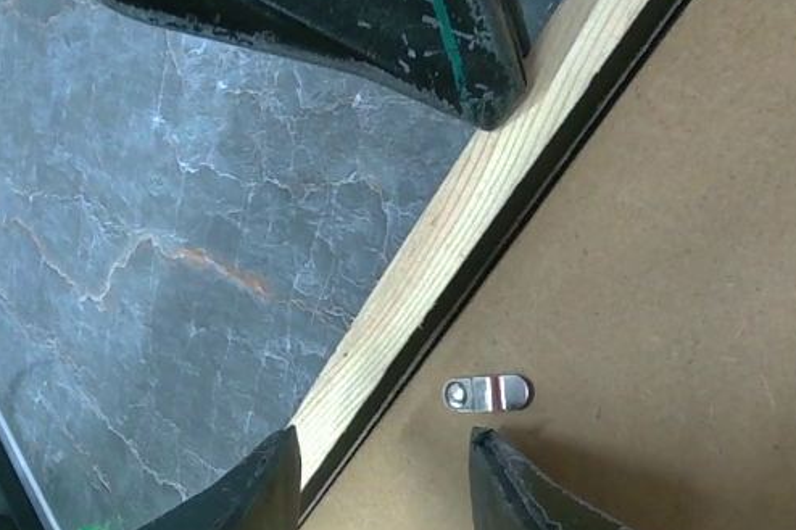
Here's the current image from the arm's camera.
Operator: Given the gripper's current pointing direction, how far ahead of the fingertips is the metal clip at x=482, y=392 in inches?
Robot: 0.4 inches
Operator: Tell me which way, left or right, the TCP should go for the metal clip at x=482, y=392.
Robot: Right
